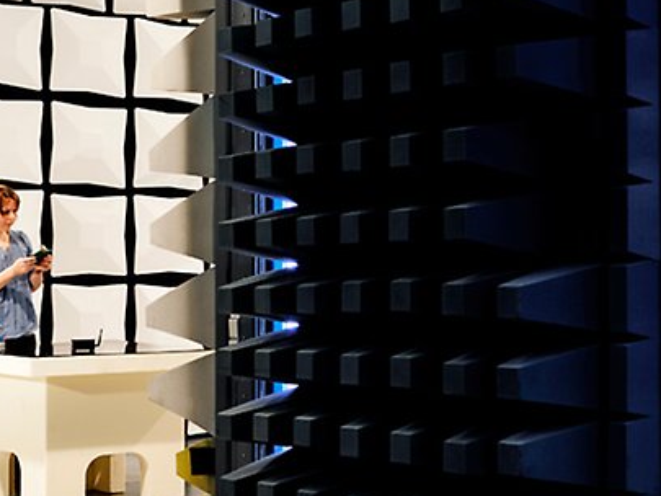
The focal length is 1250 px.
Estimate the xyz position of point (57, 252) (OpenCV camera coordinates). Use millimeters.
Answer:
(-1699, 34, 8138)

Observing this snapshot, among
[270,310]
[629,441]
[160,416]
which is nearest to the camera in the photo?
[629,441]

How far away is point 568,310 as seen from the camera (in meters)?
2.29

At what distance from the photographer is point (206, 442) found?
150 inches

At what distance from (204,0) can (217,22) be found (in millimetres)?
122

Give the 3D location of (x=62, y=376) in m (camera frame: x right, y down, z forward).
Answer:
(-1.22, 0.59, 5.90)

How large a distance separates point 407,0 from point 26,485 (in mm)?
4150

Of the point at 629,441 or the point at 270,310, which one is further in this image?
the point at 270,310

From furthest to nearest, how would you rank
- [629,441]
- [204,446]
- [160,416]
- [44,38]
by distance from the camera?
[44,38], [160,416], [204,446], [629,441]

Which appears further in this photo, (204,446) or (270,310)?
(204,446)

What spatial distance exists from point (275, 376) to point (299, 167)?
0.49m

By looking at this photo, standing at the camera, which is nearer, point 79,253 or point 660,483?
point 660,483

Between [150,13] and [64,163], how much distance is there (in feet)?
15.7

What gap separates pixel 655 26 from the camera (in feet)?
7.57

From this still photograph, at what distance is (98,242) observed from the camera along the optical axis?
8285 millimetres

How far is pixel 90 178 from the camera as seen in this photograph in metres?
8.24

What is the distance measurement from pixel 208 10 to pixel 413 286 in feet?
3.95

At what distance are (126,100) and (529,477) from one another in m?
6.54

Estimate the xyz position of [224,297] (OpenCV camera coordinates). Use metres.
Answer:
(-0.26, 0.12, 3.10)

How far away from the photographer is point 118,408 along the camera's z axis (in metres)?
6.13

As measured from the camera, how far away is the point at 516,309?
2.25 m

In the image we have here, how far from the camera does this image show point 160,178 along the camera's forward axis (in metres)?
8.49

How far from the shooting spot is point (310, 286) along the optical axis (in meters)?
2.71
